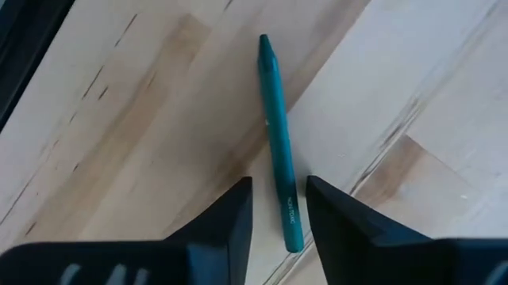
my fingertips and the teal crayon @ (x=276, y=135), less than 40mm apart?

Yep

